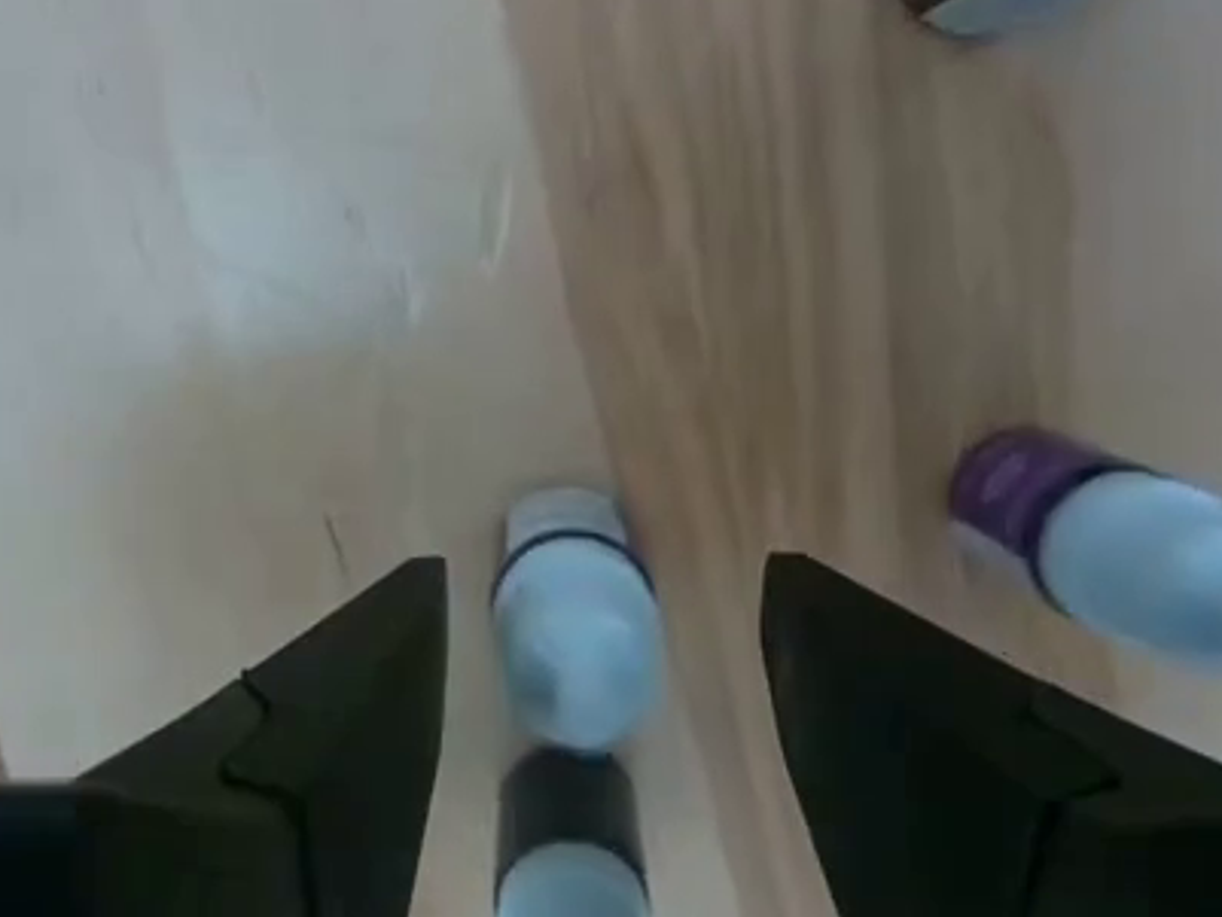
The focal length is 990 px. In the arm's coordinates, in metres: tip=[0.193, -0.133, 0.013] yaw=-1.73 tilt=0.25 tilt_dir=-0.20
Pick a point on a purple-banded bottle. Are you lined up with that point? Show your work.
Purple-banded bottle: at (1126, 543)
Where the gripper would land: (614, 605)
Gap right in the image ≈ 0.050 m
Gap up in the image ≈ 0.009 m
Image right, in the arm's axes = (cos(yaw), sin(yaw)) = (cos(-1.73), sin(-1.73)) = (-0.159, -0.987)
Image up, in the arm's axes = (-sin(yaw), cos(yaw)) = (0.987, -0.159)
Move = gap right * image right + gap up * image up = 0.050 * (-0.159, -0.987) + 0.009 * (0.987, -0.159) = (0.001, -0.051) m
Goal = tip + move = (0.193, -0.133) + (0.001, -0.051) = (0.194, -0.184) m
Length of the move = sqrt(0.001^2 + (-0.051)^2) = 0.051 m
Lined up (within 0.02 m)? 0.051 >= 0.02, so no
